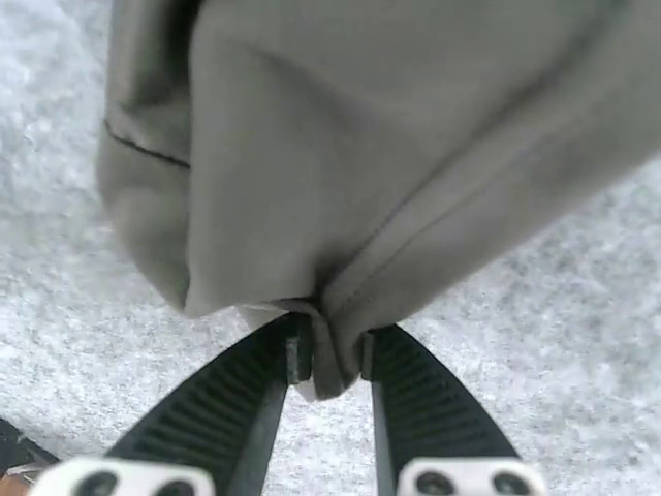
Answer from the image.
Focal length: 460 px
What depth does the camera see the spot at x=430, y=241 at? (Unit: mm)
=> 112 millimetres.
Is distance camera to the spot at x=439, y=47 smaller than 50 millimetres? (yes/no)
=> No.
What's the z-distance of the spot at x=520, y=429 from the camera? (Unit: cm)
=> 17.0 centimetres.
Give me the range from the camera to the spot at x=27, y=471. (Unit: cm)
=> 21.9 centimetres.
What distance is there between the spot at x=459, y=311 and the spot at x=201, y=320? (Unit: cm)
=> 8.1 centimetres.
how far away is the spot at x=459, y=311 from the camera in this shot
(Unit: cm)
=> 13.6 centimetres.
